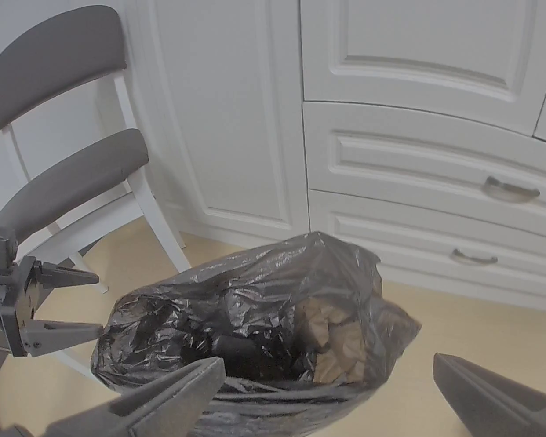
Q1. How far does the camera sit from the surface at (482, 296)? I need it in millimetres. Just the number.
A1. 421

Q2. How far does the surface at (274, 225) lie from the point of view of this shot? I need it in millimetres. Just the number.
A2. 618

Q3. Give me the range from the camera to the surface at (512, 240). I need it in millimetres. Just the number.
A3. 303

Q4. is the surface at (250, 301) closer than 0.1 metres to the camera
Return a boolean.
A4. false

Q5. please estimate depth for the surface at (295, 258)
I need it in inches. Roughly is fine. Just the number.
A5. 10

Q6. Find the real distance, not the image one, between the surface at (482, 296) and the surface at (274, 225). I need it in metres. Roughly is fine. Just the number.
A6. 0.61

